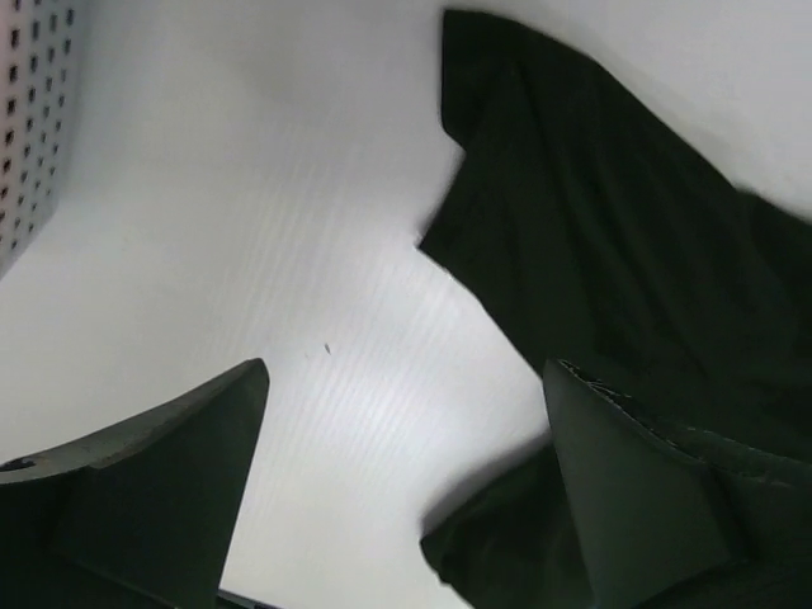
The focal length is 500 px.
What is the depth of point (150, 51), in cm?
19.5
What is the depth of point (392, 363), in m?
0.26
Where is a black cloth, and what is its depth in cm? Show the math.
Pixel: (615, 256)
Edges: (530, 364), (694, 150)
Size in pixels = sqrt((694 - 530)^2 + (364 - 150)^2) = 270 px
Physical size: about 12.0 cm
Depth = focal length * physical size / size in pixels = 500 * 12.0 / 270 = 22.2 cm
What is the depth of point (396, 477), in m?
0.31
